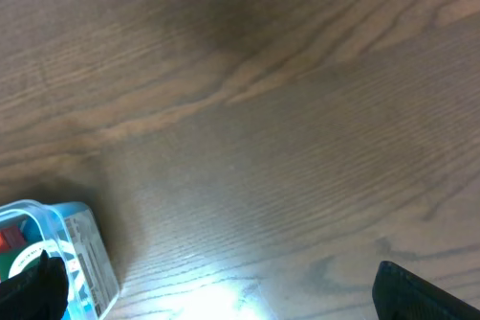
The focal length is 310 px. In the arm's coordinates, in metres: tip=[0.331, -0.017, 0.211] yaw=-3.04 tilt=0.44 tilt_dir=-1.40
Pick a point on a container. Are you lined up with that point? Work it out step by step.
Container: at (57, 225)
Going straight down, the gripper lands at: (228, 208)
Gap right in the image ≈ -0.137 m
Gap up in the image ≈ -0.007 m
Image right, in the arm's axes = (cos(yaw), sin(yaw)) = (cos(-3.04), sin(-3.04)) = (-0.995, -0.101)
Image up, in the arm's axes = (-sin(yaw), cos(yaw)) = (0.101, -0.995)
Move = gap right × image right + gap up × image up = -0.137 × (-0.995, -0.101) + (-0.007) × (0.101, -0.995) = (0.136, 0.021) m
New position = tip + move = (0.331, -0.017) + (0.136, 0.021) = (0.467, 0.004) m
Distance to move = √(0.136² + 0.021²) = 0.138 m
Lined up (within 0.02 m)? 0.138 ≥ 0.02, so no
